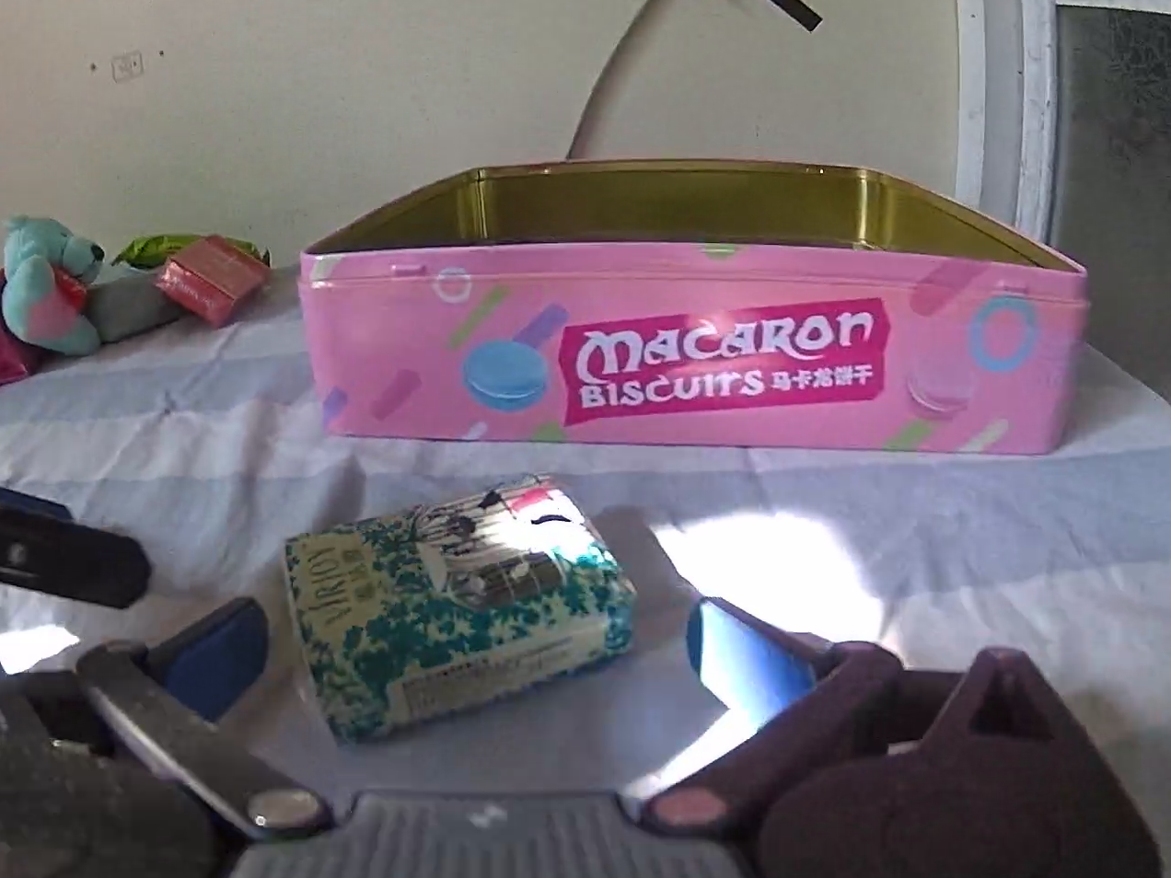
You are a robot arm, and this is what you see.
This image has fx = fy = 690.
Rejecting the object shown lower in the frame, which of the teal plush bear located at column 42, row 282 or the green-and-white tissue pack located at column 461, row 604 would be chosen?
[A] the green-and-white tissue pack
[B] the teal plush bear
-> B
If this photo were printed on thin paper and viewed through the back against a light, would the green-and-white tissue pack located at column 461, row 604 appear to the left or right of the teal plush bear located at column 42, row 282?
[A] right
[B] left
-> B
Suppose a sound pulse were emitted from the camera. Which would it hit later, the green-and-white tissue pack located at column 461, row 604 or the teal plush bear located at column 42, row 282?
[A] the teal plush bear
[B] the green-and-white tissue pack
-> A
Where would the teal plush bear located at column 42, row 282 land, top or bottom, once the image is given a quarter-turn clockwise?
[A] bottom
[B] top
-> B
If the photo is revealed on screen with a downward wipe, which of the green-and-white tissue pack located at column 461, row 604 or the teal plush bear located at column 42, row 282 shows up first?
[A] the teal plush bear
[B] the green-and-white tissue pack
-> A
